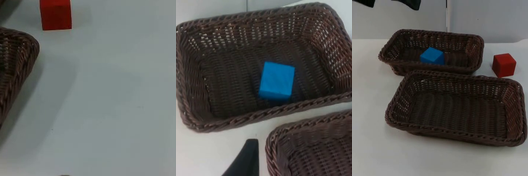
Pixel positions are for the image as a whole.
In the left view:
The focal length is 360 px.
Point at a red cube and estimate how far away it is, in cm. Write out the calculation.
Pixel: (55, 8)
Edge pixels: (39, 9), (70, 7)
Size in the image = √((70 − 39)² + (9 − 7)²) = 31 px
Actual size ≈ 4.8 cm
Depth = focal length × actual size / size in the image = 360 × 4.8 / 31 = 55.7 cm
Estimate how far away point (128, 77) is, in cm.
52.8
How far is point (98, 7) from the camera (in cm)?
64.0
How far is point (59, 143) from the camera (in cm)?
45.4
